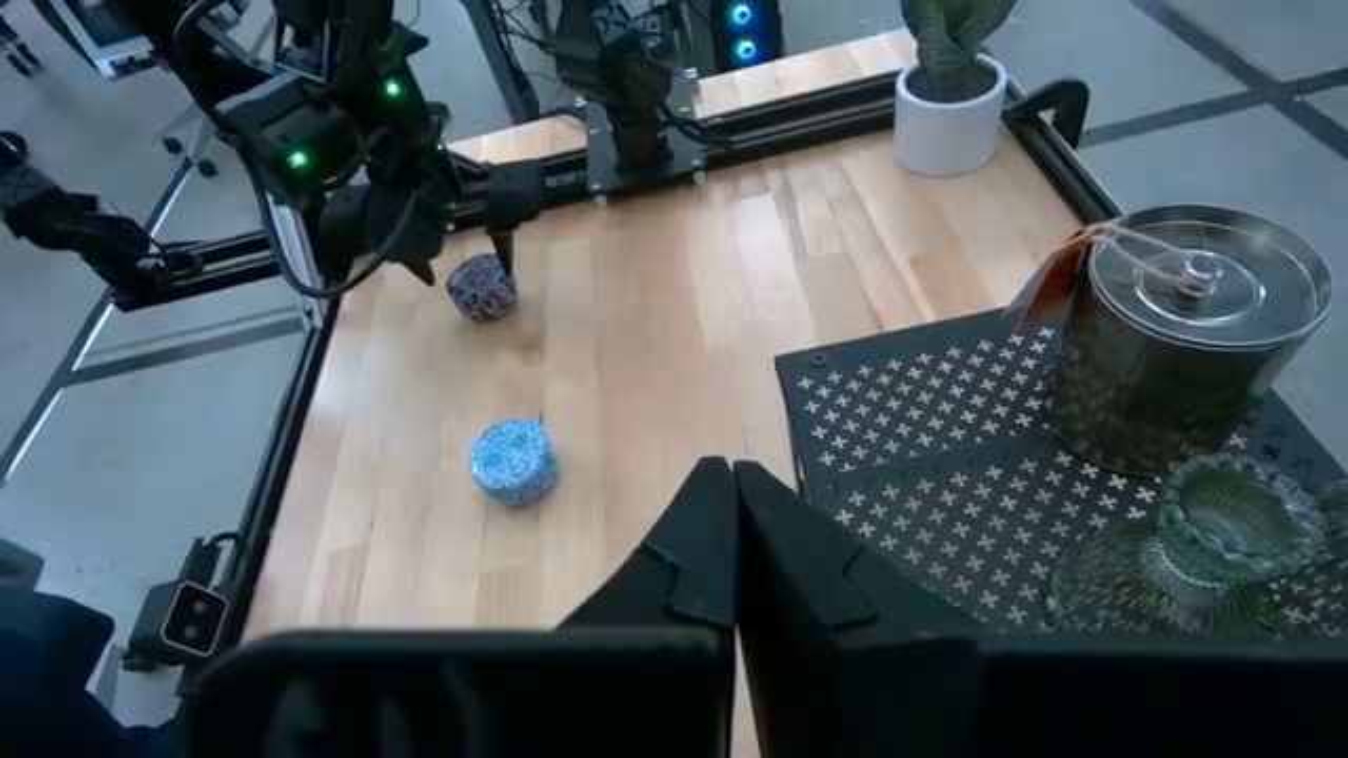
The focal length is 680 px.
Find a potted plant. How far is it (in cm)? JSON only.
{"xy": [953, 87], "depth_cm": 60.7}
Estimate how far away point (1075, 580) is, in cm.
27.8
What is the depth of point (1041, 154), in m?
0.629
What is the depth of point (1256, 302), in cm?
24.5
